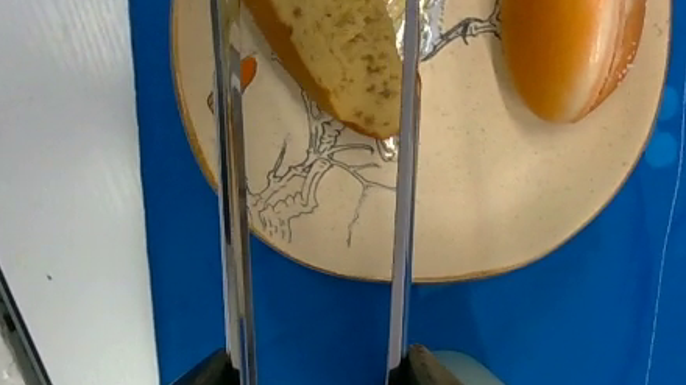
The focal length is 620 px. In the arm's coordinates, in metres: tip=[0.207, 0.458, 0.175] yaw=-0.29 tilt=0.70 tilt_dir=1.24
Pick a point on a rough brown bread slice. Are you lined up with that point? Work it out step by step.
Rough brown bread slice: at (314, 3)
Where the gripper would land if lowered vertically: (323, 271)
Error right in the picture ≈ -0.002 m
Error up in the picture ≈ 0.104 m
Picture right, in the arm's axes = (cos(yaw), sin(yaw)) = (cos(-0.29), sin(-0.29)) = (0.958, -0.286)
Picture up, in the arm's axes = (-sin(yaw), cos(yaw)) = (0.286, 0.958)
Move = error right × picture right + error up × picture up = -0.002 × (0.958, -0.286) + 0.104 × (0.286, 0.958) = (0.028, 0.100) m
Goal = tip + move = (0.207, 0.458) + (0.028, 0.100) = (0.235, 0.558) m
Distance to move = √(0.028² + 0.100²) = 0.104 m
Lined up (within 0.02 m)? 0.104 ≥ 0.02, so no
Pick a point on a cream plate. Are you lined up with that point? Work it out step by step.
Cream plate: at (512, 183)
Where the gripper would land if lowered vertically: (323, 271)
Error right in the picture ≈ 0.081 m
Error up in the picture ≈ 0.036 m
Picture right, in the arm's axes = (cos(yaw), sin(yaw)) = (cos(-0.29), sin(-0.29)) = (0.958, -0.286)
Picture up, in the arm's axes = (-sin(yaw), cos(yaw)) = (0.286, 0.958)
Move = error right × picture right + error up × picture up = 0.081 × (0.958, -0.286) + 0.036 × (0.286, 0.958) = (0.088, 0.011) m
Goal = tip + move = (0.207, 0.458) + (0.088, 0.011) = (0.295, 0.469) m
Distance to move = √(0.088² + 0.011²) = 0.089 m
Lined up (within 0.02 m)? 0.089 ≥ 0.02, so no
